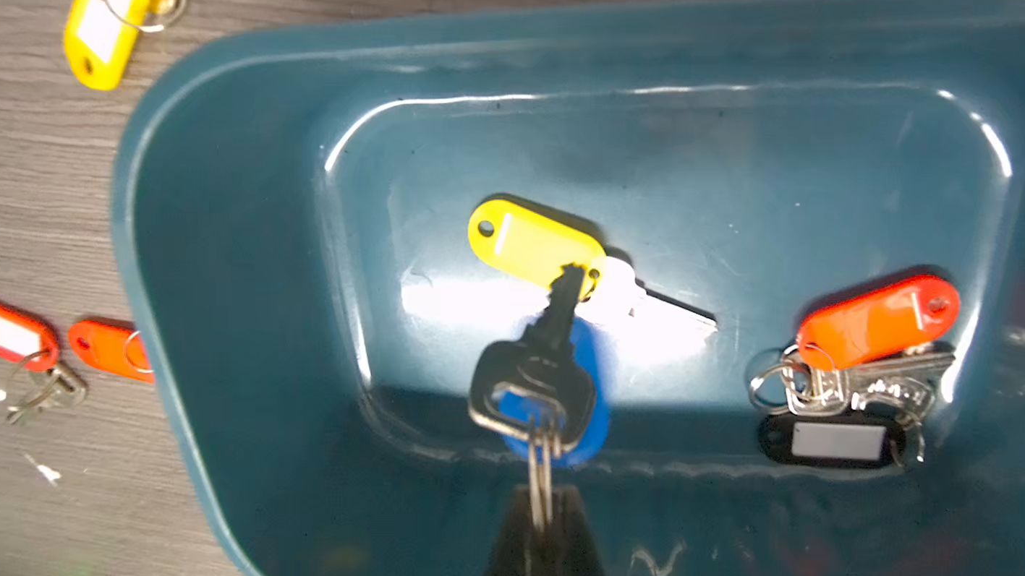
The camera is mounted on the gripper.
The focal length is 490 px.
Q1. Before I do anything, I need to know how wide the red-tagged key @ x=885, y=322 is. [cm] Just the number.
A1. 2.2

